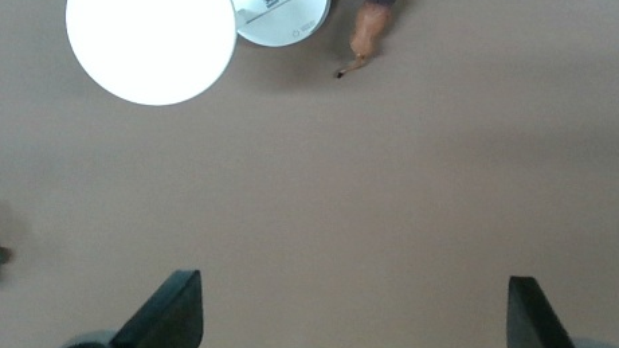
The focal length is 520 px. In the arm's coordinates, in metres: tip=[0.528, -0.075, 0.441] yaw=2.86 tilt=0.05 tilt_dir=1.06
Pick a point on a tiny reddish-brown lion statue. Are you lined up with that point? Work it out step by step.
Tiny reddish-brown lion statue: at (373, 15)
Where the gripper would land: (384, 109)
Error right in the image ≈ -0.007 m
Error up in the image ≈ 0.105 m
Image right, in the arm's axes = (cos(yaw), sin(yaw)) = (cos(2.86), sin(2.86)) = (-0.961, 0.278)
Image up, in the arm's axes = (-sin(yaw), cos(yaw)) = (-0.278, -0.961)
Move = error right × image right + error up × image up = -0.007 × (-0.961, 0.278) + 0.105 × (-0.278, -0.961) = (-0.022, -0.103) m
New position = tip + move = (0.528, -0.075) + (-0.022, -0.103) = (0.506, -0.178) m
Distance to move = √((-0.022)² + (-0.103)²) = 0.105 m
Lined up (within 0.02 m)? 0.105 ≥ 0.02, so no
